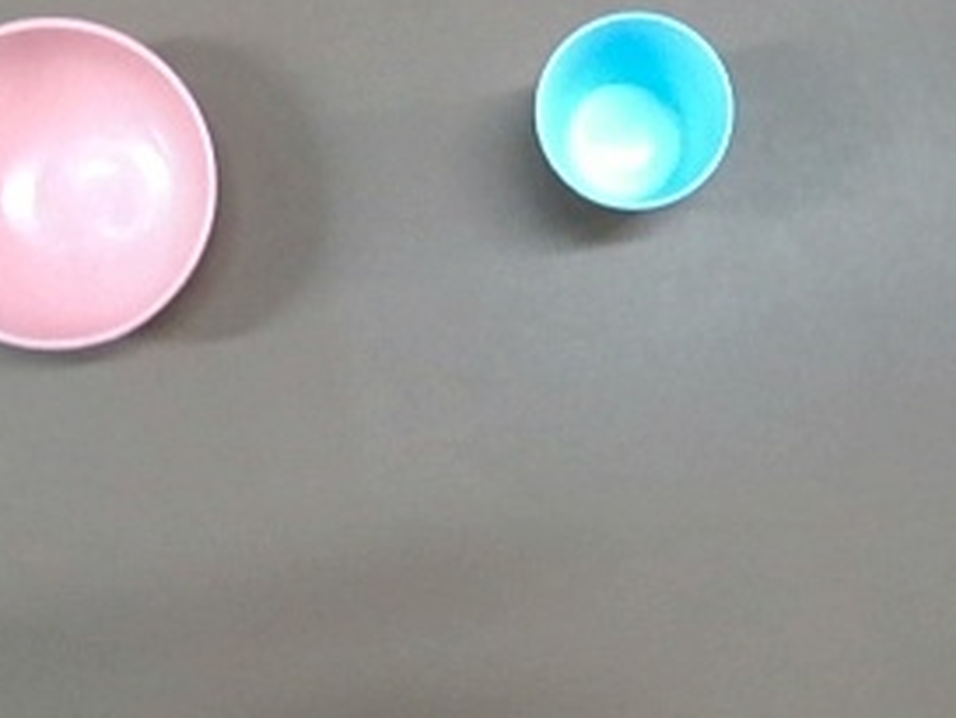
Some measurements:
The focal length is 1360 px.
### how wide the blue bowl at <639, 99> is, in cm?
roughly 8.1 cm

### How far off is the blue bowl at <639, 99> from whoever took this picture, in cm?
It's 59.2 cm away.

